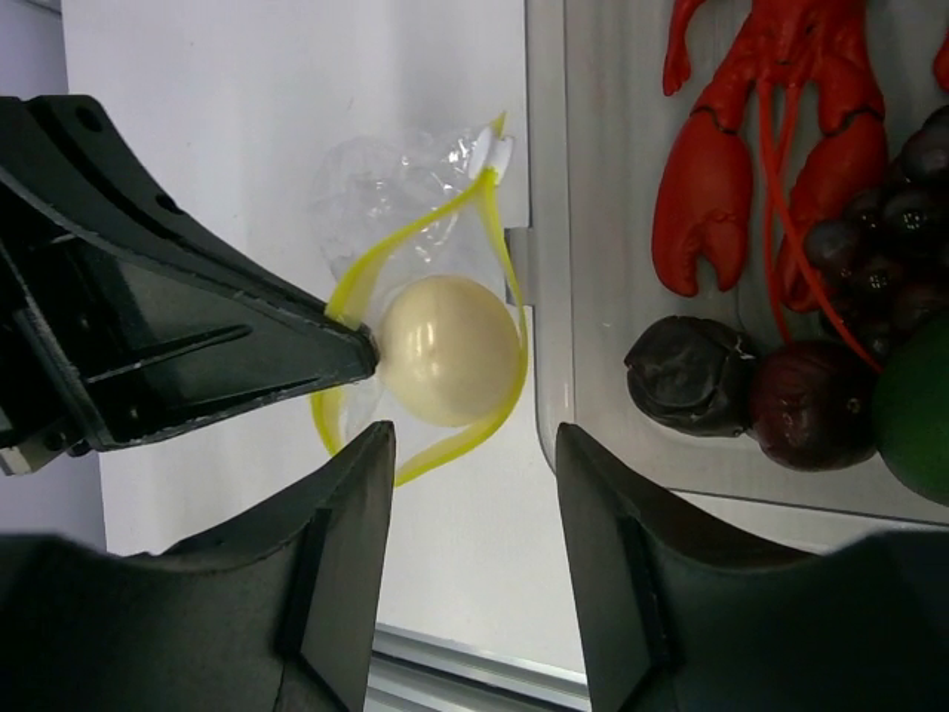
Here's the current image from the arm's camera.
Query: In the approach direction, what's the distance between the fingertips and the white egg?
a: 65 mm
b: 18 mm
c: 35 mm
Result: c: 35 mm
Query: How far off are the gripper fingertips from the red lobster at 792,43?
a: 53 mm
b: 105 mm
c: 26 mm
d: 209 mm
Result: d: 209 mm
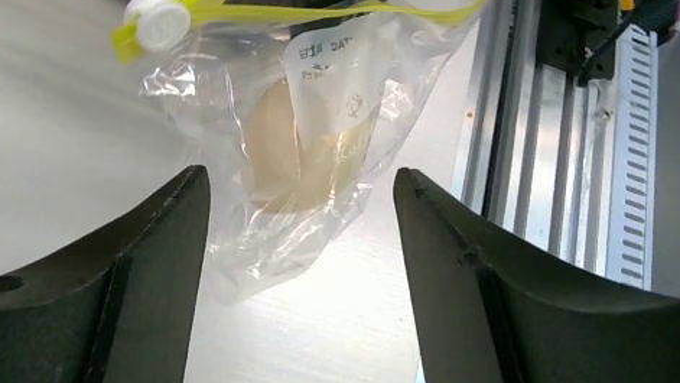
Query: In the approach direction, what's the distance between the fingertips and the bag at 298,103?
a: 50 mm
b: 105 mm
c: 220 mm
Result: a: 50 mm
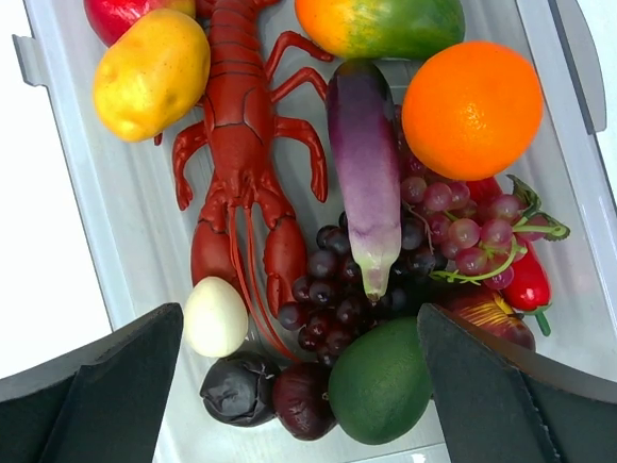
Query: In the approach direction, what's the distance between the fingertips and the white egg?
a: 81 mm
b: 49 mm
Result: a: 81 mm
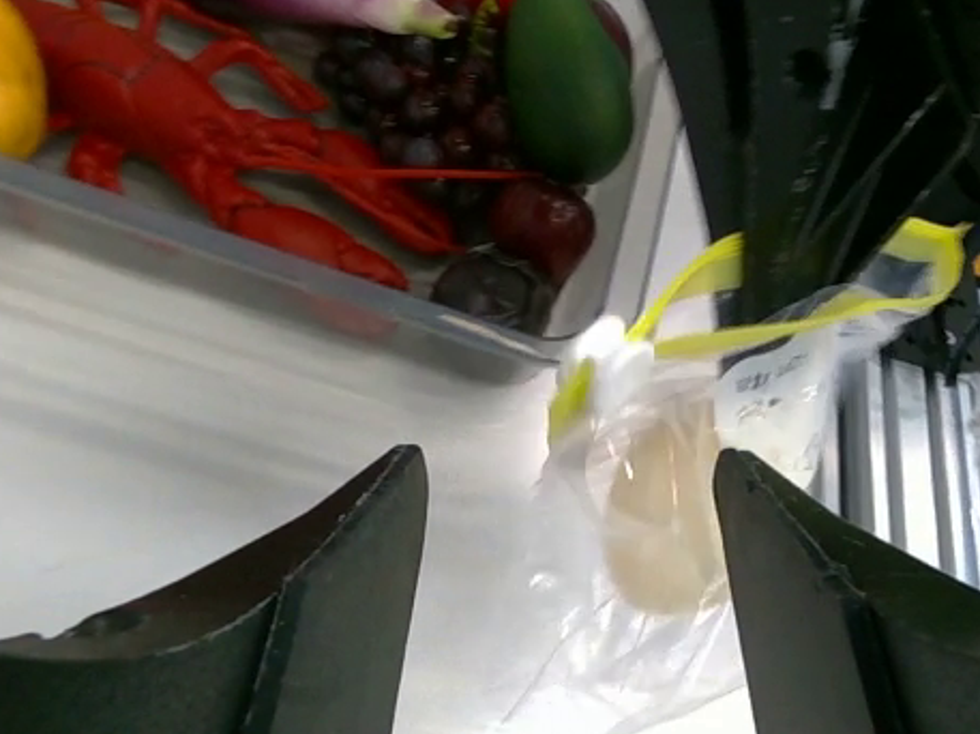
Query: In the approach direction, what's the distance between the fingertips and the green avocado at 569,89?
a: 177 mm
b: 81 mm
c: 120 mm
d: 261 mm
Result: d: 261 mm
